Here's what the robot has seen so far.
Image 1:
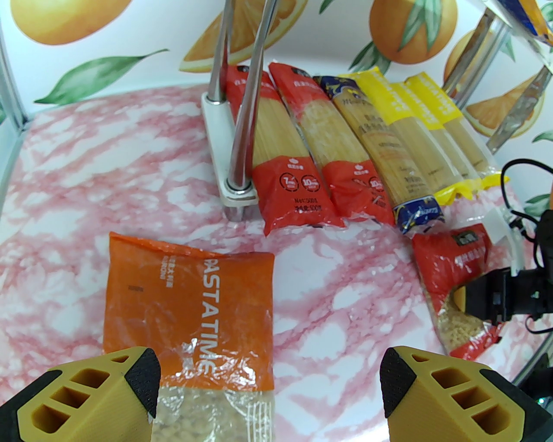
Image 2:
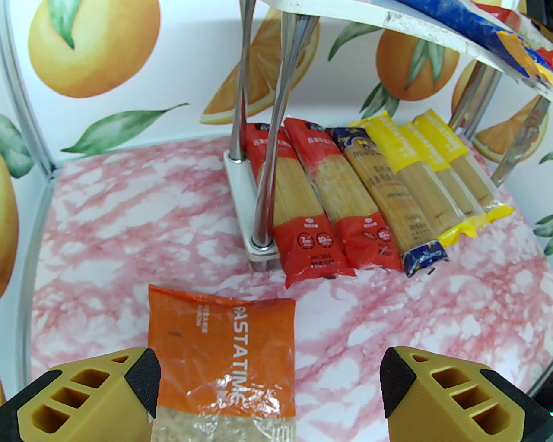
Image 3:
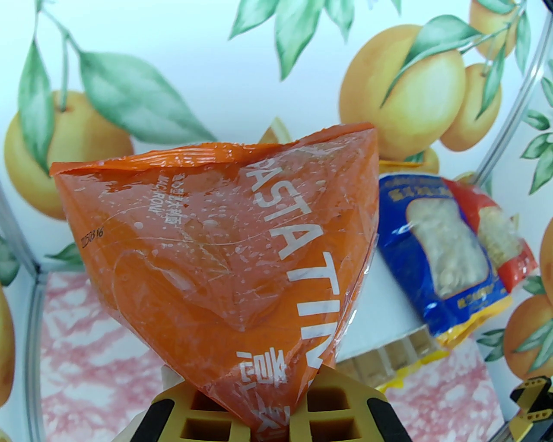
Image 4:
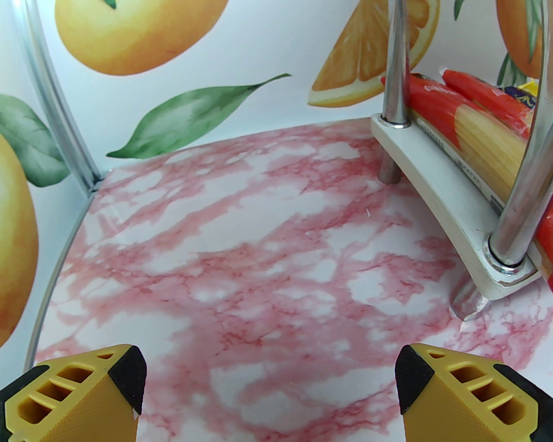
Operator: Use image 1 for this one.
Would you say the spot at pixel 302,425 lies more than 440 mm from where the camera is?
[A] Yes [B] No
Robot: B
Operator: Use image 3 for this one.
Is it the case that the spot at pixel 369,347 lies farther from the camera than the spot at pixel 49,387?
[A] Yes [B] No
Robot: B
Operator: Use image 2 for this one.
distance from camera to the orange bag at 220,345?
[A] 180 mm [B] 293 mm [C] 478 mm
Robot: B
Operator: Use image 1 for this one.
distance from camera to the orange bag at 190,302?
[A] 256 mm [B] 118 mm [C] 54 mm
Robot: A
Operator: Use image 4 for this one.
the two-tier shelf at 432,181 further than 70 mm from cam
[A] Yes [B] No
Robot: A
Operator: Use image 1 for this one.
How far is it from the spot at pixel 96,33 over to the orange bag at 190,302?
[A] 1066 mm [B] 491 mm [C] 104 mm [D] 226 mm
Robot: B
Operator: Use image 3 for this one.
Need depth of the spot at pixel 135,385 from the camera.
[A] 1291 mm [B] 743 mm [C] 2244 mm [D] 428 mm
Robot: D
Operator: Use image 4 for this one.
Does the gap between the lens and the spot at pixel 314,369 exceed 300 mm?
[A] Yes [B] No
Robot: B
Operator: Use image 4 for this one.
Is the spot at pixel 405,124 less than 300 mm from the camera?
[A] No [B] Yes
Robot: B
